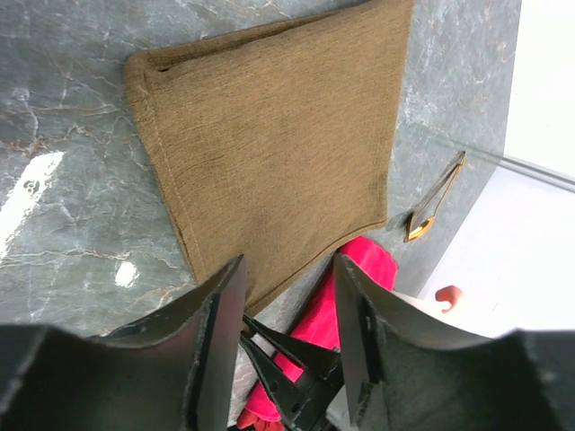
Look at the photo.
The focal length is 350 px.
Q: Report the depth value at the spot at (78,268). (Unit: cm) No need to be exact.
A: roughly 19 cm
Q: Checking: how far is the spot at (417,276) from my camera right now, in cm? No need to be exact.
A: roughly 83 cm
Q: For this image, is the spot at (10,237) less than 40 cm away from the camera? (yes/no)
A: yes
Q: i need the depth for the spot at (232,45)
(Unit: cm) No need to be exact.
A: roughly 20 cm
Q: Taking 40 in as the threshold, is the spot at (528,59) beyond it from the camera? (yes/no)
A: no
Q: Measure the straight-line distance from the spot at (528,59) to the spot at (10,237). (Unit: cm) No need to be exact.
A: roughly 76 cm
